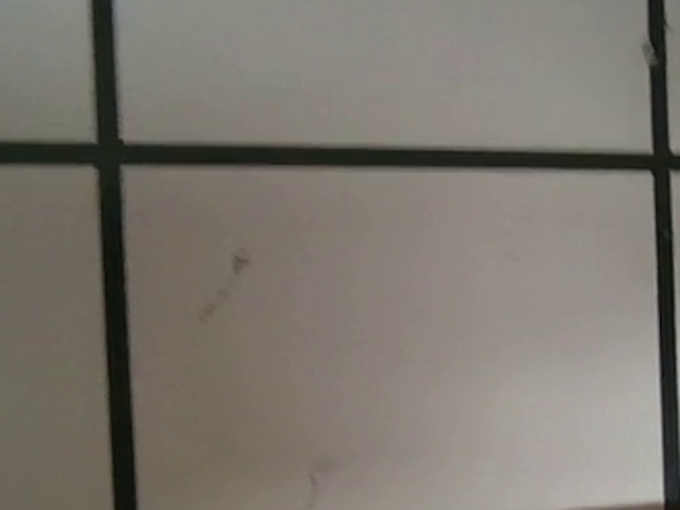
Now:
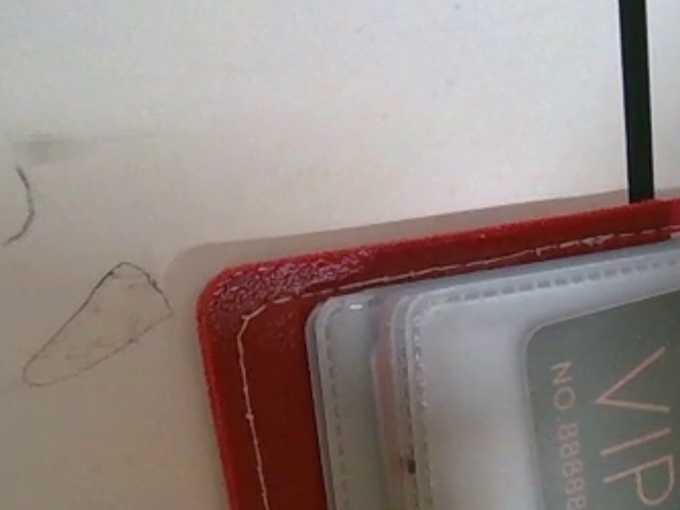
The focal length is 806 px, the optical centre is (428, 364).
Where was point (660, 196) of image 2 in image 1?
out of view
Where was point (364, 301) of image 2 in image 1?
out of view
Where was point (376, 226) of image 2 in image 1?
out of view
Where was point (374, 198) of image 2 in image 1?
[502, 501]
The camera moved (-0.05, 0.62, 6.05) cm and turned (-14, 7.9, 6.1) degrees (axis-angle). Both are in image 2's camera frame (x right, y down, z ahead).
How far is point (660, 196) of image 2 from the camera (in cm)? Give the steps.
In image 1: out of view, so can't triangulate
Depth by eye ~ 10.1 cm
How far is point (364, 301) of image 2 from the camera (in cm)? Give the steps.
In image 1: out of view, so can't triangulate
Depth by eye ~ 8.4 cm
